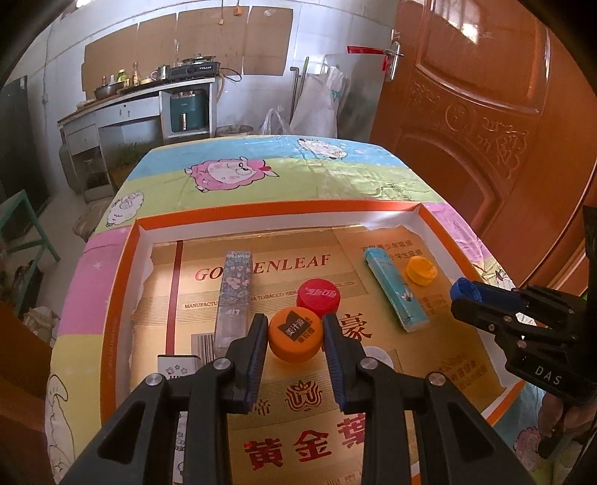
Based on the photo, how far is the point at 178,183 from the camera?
269mm

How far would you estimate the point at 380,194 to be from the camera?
1.001 feet

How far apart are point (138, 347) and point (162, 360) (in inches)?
1.46

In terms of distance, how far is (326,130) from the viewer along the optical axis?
116.5 cm

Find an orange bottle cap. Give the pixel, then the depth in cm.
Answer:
[296,334], 11.4 cm

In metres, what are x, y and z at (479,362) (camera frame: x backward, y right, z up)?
(-0.140, 0.162, -0.090)

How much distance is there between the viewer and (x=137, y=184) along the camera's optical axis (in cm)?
26.6

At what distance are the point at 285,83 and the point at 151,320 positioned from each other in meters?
1.972

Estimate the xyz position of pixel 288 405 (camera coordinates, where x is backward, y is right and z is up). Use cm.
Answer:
(-11.4, -0.4, -8.4)

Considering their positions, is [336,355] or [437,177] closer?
[336,355]

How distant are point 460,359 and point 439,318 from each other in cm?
4.3

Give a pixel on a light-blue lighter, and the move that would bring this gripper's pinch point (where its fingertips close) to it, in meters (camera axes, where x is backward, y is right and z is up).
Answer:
[396,289], offset (-0.034, 0.077, 0.013)

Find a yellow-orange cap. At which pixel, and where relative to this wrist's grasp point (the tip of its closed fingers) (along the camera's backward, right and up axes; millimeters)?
(422, 271), offset (-57, 115, 26)

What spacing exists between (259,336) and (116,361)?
0.322 feet

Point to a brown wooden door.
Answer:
[485,131]

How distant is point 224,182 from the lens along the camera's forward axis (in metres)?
0.278

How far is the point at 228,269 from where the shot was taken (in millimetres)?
153

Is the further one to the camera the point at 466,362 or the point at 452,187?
the point at 452,187

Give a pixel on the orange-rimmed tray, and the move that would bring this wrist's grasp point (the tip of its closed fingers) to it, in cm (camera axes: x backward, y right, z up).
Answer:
(112,299), offset (1.7, -12.1, 1.0)

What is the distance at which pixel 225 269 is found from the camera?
15.2cm

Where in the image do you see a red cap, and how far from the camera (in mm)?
(318, 297), 153 mm

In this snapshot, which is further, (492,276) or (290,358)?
(492,276)

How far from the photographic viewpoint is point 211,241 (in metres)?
0.198
